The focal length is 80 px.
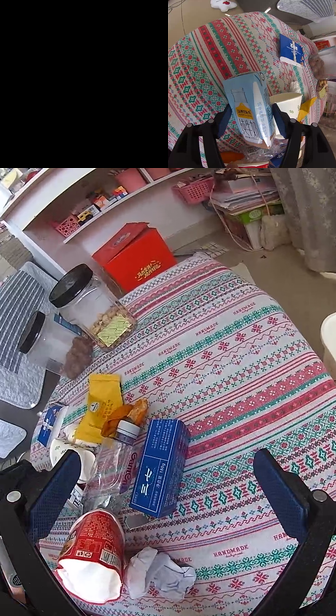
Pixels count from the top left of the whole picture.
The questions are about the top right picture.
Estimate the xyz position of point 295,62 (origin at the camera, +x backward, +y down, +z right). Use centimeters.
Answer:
(-16.9, -5.3, 10.6)

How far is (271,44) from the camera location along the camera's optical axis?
15.5 cm

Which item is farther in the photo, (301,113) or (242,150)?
(301,113)

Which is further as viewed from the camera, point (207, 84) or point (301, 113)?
point (301, 113)

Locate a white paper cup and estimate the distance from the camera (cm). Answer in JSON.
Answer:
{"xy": [288, 103], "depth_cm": 12.1}

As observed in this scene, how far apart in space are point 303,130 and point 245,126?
0.07 metres

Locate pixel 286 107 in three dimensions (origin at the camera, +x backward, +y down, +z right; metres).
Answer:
(-0.121, 0.038, 0.058)

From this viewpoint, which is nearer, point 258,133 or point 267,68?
point 258,133

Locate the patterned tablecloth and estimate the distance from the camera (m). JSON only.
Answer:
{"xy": [208, 58], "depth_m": 0.108}

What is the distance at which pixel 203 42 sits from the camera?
10.1 cm

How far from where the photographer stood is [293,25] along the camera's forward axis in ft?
1.84

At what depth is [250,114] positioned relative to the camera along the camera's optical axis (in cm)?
8.8

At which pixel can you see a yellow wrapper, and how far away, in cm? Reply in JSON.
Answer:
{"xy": [305, 107], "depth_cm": 18.0}

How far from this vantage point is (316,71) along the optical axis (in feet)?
0.72

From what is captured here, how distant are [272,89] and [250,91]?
0.297 feet

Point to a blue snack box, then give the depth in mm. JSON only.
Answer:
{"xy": [291, 51], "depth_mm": 158}

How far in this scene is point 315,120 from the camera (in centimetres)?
31.4

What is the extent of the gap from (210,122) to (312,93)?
0.33 m

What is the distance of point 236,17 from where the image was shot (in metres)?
0.12

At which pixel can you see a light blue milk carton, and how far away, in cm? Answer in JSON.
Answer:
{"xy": [248, 111], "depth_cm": 8.8}

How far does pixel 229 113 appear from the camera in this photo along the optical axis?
9.8 centimetres

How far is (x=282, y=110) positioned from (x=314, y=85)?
247 mm
